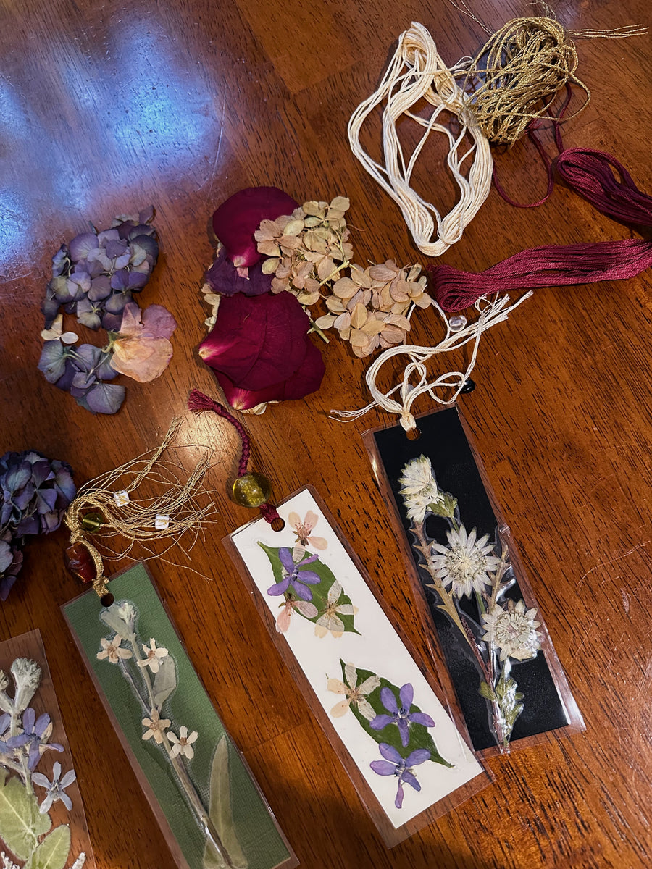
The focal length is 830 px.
the pressed flower bookmark at (x=355, y=670) z distance from camera: 0.380 metres.
estimated depth of the white thread loop at (x=396, y=173): 0.410 metres.
camera depth of the tangled gold thread at (x=143, y=508): 0.397 metres.
point (x=556, y=184) depth: 0.408 metres.
depth reading for the knotted cord loop at (x=421, y=368): 0.393 metres.
the knotted cord loop at (x=421, y=368) → the bookmark with cream flowers at (x=471, y=586) length: 0.103 metres.
